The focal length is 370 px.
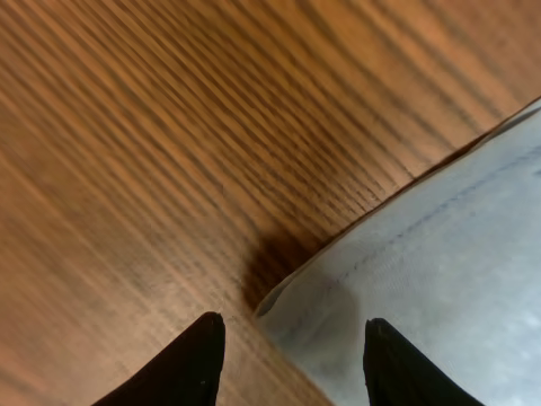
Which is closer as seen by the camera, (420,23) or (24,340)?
(420,23)

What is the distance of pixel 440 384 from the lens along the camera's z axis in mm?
59

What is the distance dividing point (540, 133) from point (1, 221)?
0.523 feet

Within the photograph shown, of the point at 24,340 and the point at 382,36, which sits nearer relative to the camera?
the point at 382,36

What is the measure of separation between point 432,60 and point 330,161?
0.04 metres

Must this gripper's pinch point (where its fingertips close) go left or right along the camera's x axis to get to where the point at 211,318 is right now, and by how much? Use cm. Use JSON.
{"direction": "left", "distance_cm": 2.0}

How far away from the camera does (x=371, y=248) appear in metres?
0.10

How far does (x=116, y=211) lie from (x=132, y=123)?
1.04 inches

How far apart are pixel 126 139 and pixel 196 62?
3.0 cm

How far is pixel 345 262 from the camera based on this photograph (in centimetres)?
10.5

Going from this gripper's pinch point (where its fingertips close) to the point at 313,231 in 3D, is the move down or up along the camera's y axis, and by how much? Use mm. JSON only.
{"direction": "up", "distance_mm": 26}

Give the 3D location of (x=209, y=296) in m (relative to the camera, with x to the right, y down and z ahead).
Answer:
(-0.018, 0.028, 0.112)

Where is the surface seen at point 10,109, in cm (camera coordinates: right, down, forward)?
(-7.6, -2.7, 11.2)

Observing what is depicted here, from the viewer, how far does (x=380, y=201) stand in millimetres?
102

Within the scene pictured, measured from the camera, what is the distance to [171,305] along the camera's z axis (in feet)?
0.37

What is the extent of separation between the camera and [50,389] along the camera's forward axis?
124mm

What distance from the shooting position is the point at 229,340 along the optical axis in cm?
11.3

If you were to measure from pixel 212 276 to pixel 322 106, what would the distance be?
59 mm

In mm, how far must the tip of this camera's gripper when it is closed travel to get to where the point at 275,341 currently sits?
19

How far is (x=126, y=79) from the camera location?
4.19 inches

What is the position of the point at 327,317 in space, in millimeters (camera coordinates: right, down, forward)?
(17, 34, 108)

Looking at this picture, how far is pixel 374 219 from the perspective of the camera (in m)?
0.10

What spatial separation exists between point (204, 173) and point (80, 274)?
51 millimetres

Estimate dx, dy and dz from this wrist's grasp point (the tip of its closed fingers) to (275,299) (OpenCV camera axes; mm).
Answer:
(-4, -5, 14)
